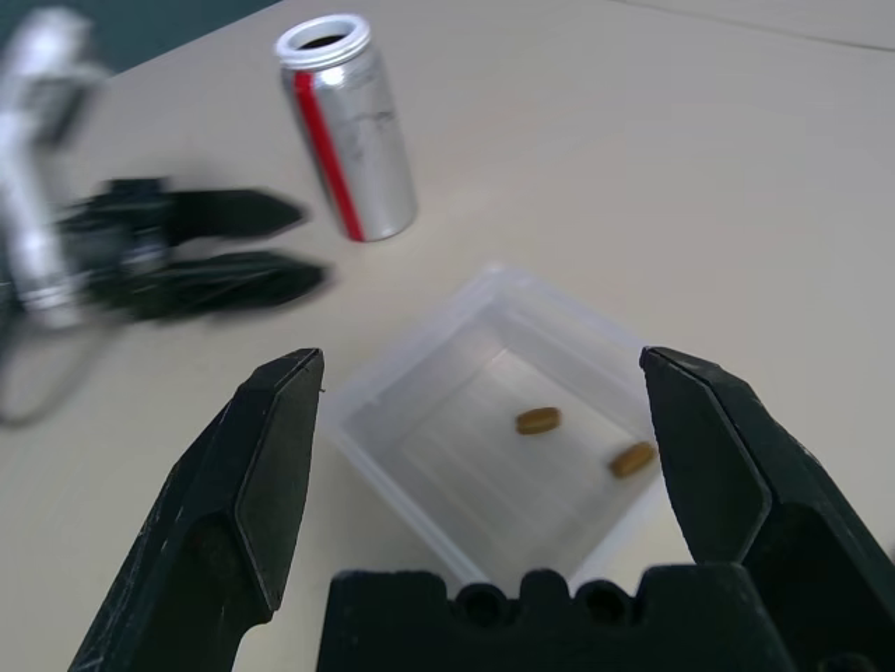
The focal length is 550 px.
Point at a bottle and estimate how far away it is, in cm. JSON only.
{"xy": [348, 130], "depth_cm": 31.4}
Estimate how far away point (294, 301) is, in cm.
34.6
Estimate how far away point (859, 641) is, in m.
0.067
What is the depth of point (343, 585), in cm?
6.3
